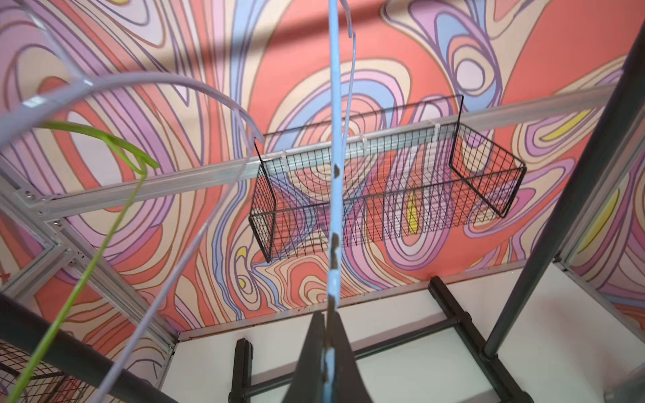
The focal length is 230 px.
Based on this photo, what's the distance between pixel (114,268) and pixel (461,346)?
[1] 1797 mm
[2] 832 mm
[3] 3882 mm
[2] 832 mm

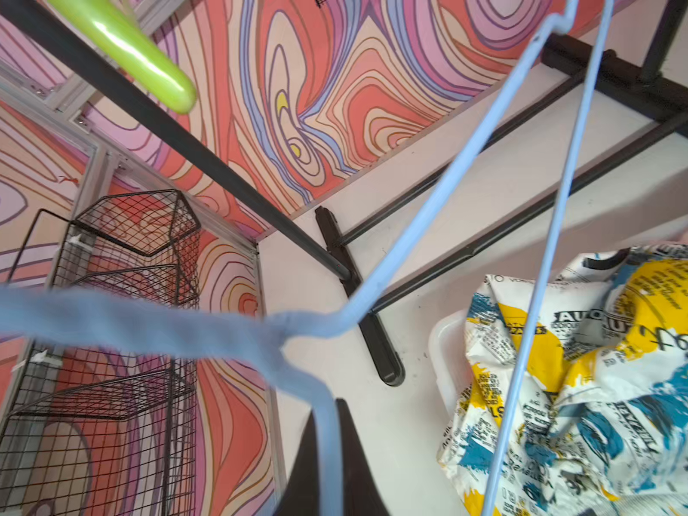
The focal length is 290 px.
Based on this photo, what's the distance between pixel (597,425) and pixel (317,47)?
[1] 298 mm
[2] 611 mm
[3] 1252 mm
[2] 611 mm

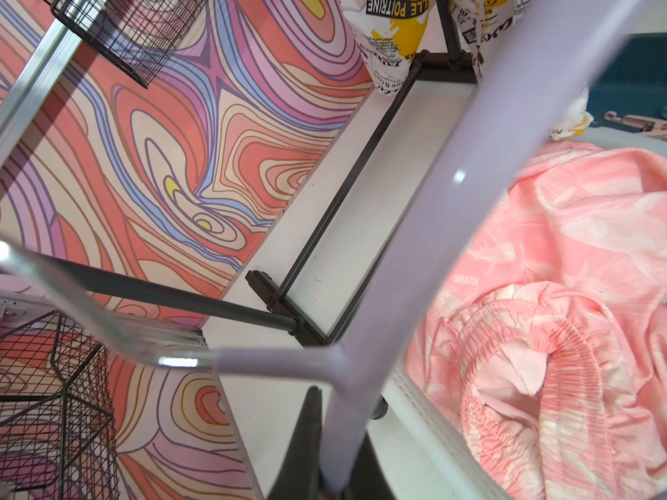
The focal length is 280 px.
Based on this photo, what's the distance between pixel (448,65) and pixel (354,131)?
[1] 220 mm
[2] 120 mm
[1] 220 mm

